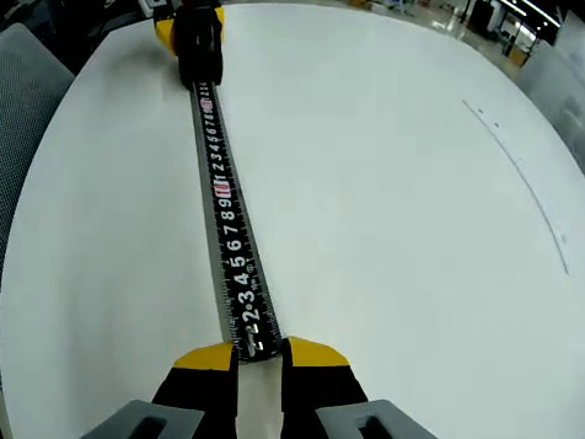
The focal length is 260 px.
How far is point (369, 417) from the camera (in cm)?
4.6
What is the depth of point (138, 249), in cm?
14.9
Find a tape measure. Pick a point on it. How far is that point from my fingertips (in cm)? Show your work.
Where the fingertips would meet: pixel (270, 330), depth ≈ 12.5 cm
Tape measure: pixel (240, 279), depth ≈ 13.5 cm
Ahead = object depth − fingertip depth = 13.5 − 12.5 = 1.0 cm
Right of the fingertips ≈ -1.6 cm
Down from the fingertips ≈ -2.5 cm
Distance = √(ahead² + right² + down²) = √(1.0² + (-1.6)² + (-2.5)²) = 3.1 cm
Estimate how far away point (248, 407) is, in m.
0.106
